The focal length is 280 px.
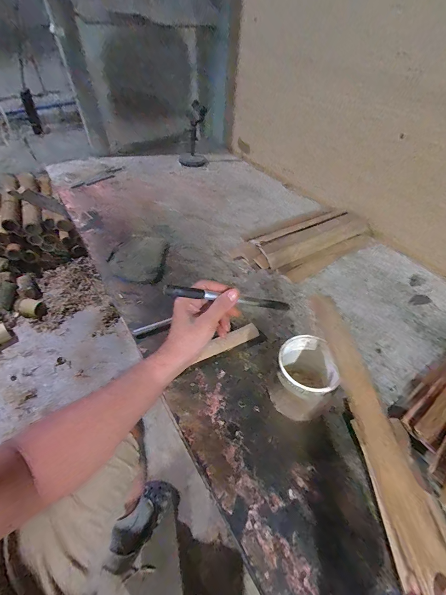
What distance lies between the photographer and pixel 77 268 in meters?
1.33

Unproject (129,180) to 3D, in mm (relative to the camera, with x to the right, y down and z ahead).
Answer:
(-348, -440, 1034)

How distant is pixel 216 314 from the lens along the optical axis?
37.9 centimetres

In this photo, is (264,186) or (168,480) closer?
(168,480)

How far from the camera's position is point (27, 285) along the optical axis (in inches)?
49.22

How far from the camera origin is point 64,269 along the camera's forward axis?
1330mm

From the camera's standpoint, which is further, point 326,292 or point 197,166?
point 197,166

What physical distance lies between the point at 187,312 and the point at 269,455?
0.26 meters

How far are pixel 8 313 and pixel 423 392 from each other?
141.9 centimetres

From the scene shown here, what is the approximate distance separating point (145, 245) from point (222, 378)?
42.4cm

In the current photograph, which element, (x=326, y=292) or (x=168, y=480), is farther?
(x=168, y=480)

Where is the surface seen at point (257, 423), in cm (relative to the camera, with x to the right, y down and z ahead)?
(5.7, 20.9, 45.7)

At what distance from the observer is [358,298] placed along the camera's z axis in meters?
0.67

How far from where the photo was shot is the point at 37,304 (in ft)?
3.93

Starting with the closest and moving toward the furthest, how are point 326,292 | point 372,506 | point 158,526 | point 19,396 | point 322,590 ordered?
point 322,590 < point 372,506 < point 326,292 < point 158,526 < point 19,396

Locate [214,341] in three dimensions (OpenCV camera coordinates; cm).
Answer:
(-1.7, 8.7, 54.6)

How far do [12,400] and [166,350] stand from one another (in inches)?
37.17

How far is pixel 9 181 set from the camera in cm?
146.5

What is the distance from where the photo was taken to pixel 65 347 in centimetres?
111.3

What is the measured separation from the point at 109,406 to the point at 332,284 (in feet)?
1.88

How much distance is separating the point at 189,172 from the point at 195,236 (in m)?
0.44

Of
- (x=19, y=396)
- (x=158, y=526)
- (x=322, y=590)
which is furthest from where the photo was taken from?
(x=19, y=396)

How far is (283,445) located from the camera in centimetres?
43.5
